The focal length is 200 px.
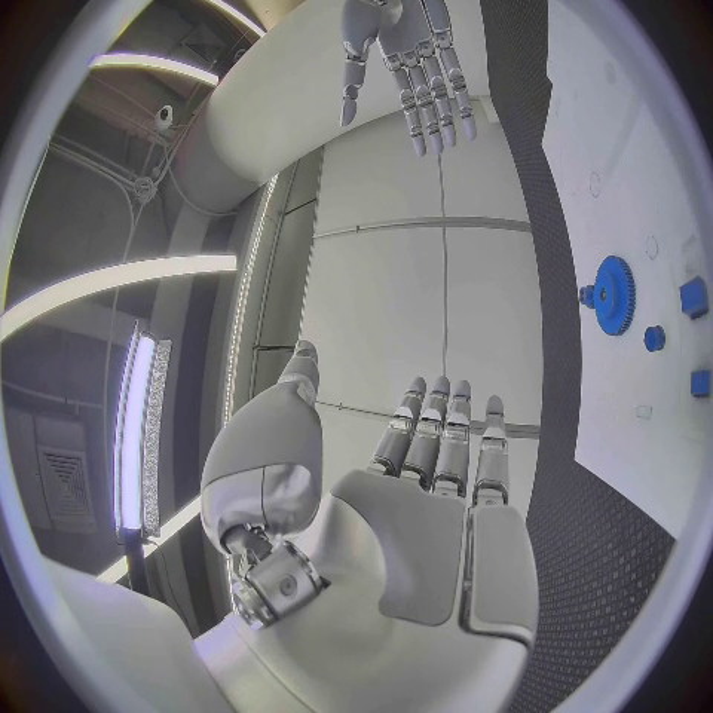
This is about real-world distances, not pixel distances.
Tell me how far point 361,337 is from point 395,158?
107.2 centimetres

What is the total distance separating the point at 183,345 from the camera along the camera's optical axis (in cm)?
111.2

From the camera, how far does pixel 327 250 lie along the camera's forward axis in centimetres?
123.6

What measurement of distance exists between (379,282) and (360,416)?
572mm

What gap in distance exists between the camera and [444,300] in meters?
0.909

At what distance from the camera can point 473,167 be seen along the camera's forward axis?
92.9 centimetres

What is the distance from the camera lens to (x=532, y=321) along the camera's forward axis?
2.441 ft

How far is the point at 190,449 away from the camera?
3.502ft

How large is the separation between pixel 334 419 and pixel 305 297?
64.0cm

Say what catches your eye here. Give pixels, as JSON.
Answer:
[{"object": "gear", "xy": [612, 291]}]

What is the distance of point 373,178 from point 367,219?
0.980ft

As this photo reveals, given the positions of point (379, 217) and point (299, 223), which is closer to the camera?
point (379, 217)

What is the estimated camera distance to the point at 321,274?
1.220 metres

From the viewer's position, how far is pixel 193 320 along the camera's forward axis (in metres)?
1.190

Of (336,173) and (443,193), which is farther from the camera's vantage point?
(336,173)

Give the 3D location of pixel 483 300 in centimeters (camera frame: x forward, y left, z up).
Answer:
(84.8, -58.5, 22.0)

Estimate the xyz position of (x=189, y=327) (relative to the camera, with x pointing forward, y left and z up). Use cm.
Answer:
(115.6, 125.0, 17.9)

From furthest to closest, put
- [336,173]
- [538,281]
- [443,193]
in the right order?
[336,173] → [443,193] → [538,281]
